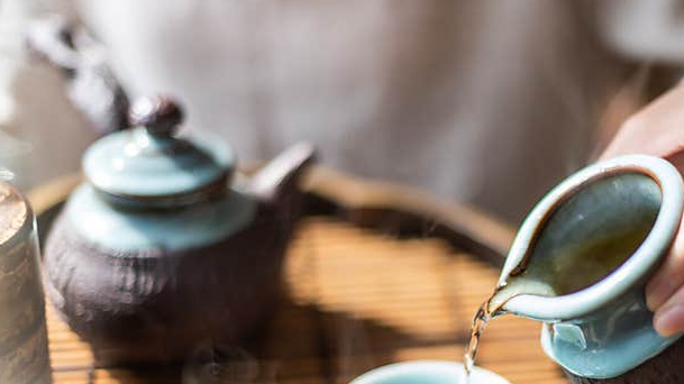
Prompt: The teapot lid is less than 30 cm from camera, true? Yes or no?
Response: No

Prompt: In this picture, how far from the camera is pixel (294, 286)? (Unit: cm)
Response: 68.9 cm

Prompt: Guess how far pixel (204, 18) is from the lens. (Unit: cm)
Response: 76.3 cm

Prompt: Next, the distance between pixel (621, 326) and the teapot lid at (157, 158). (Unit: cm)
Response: 21.1 cm

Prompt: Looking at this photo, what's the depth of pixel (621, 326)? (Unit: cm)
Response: 48.0 cm

